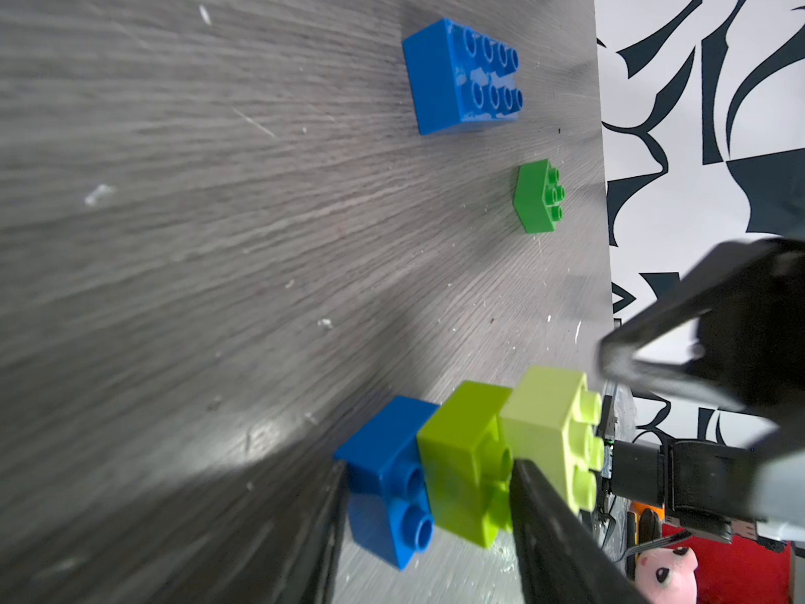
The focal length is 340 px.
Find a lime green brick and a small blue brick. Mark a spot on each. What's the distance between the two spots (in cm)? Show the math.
Lime green brick: pixel (466, 456), depth ≈ 8.1 cm
Small blue brick: pixel (389, 510), depth ≈ 7.9 cm
Difference across the image ≈ 2.2 cm
Depth difference = 8.1 - 7.9 = 0.2 cm
Total distance = sqrt(difference across the image^2 + depth difference^2) = sqrt(2.2^2 + 0.2^2) = 2.2 cm
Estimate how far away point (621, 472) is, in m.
0.390
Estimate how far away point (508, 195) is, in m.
0.181
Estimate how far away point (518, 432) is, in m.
0.088
